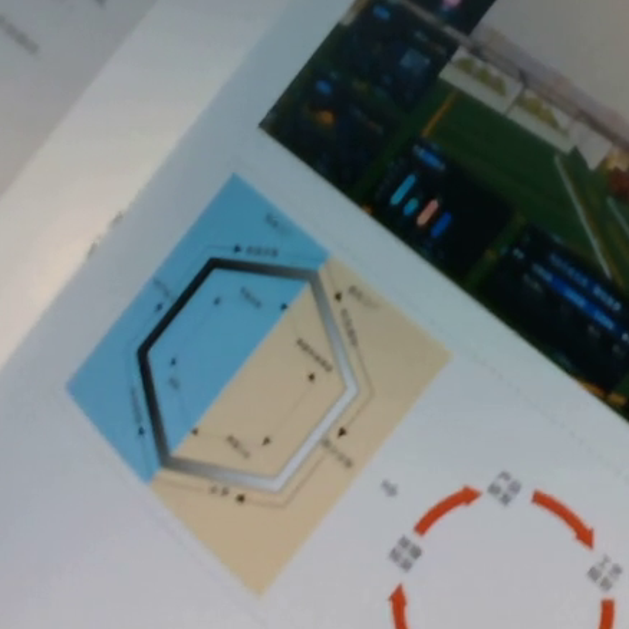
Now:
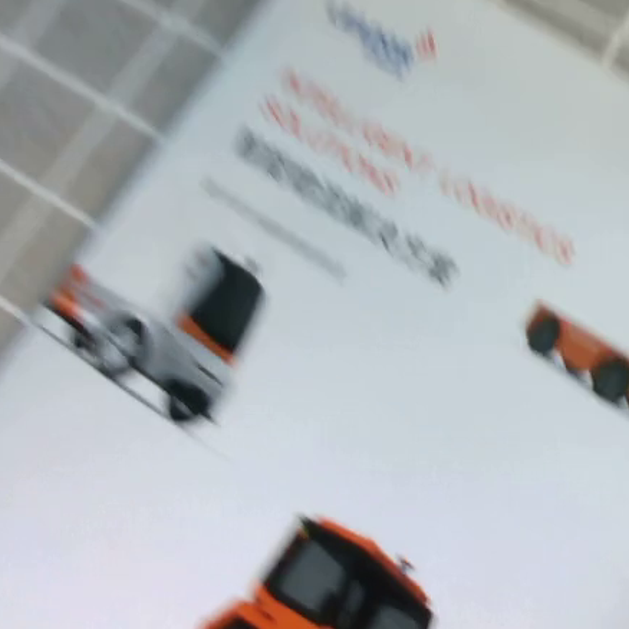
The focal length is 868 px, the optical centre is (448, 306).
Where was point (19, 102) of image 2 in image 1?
out of view
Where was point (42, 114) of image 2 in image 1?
out of view
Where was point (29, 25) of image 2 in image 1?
out of view
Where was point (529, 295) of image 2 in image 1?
out of view
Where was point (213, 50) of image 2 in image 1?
out of view
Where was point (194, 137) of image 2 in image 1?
out of view
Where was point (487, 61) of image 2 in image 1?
out of view
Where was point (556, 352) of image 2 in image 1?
out of view
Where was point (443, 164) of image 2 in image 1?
out of view
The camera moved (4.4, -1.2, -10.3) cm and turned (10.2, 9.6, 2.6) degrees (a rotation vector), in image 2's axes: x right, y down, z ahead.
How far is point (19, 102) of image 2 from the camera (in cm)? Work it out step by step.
Match in image 1: out of view, so can't triangulate
Depth by eye ≈ 31.9 cm
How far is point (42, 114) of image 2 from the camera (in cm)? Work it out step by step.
Match in image 1: out of view, so can't triangulate
Depth by eye ≈ 31.7 cm
